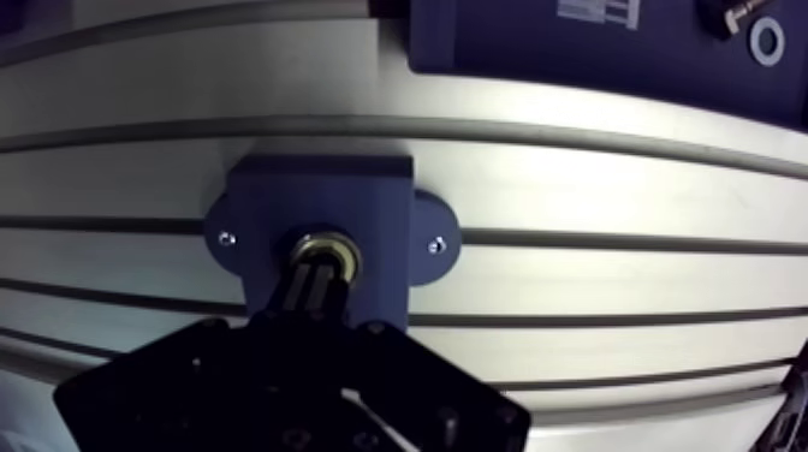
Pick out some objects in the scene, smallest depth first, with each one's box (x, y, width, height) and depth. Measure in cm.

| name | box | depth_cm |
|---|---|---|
| metal bolt | [438, 406, 21, 44] | 9.5 |
| metal bolt | [497, 405, 21, 19] | 9.5 |
| metal washer | [749, 17, 37, 50] | 15.1 |
| brass ring | [290, 232, 71, 52] | 18.3 |
| blue mounting block | [204, 155, 257, 174] | 18.5 |
| metal bolt | [428, 236, 19, 19] | 20.7 |
| metal bolt | [218, 231, 19, 17] | 20.8 |

